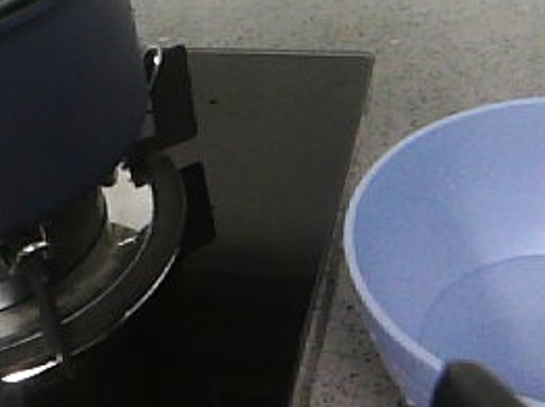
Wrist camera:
Along the camera's depth axis, how much farther is the surface at column 433, row 92 than the surface at column 9, row 312?
=> Approx. 12.6 centimeters
What distance separates the surface at column 204, row 391 from the camera?
=> Approx. 37.1 centimeters
Identify whichever of the surface at column 138, row 337 and the surface at column 82, row 113 lies farther from the camera.
=> The surface at column 138, row 337
From this vantage point, how far off is the surface at column 3, row 256?
=> Approx. 36.2 centimeters
